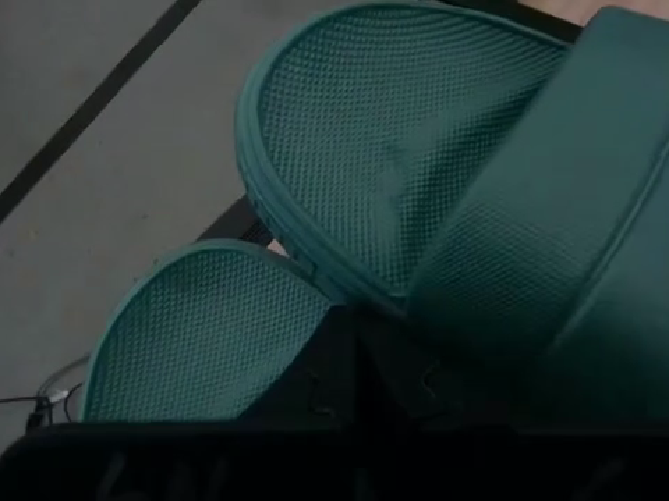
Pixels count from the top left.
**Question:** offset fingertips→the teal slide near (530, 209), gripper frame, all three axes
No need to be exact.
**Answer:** Right 38 millimeters; up 31 millimeters; back 1 millimeter.

